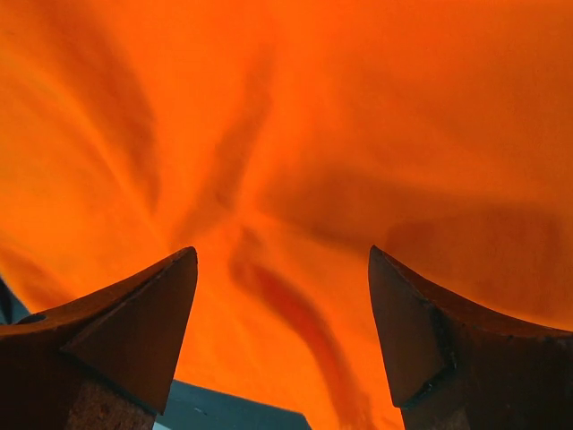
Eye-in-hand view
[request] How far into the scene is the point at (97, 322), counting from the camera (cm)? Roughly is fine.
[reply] 8
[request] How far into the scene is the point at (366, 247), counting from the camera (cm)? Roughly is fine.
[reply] 17
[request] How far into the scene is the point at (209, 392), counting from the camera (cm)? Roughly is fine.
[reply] 28
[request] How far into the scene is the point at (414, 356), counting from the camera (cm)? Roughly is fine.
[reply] 9
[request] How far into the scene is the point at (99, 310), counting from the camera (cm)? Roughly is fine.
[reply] 8
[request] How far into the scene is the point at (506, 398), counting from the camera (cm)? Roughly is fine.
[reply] 6
